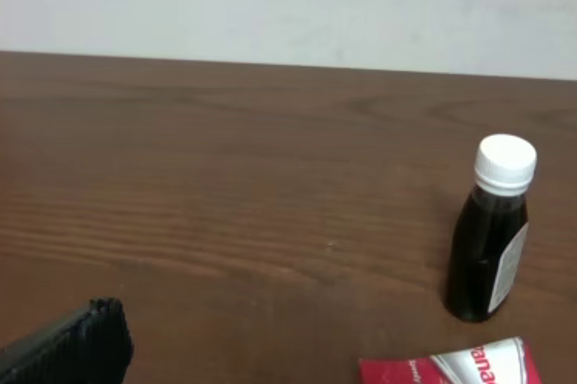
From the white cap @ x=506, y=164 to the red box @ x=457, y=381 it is 106 millimetres.
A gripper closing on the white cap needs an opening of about 29 millimetres.
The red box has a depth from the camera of 229 millimetres.
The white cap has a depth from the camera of 253 millimetres.
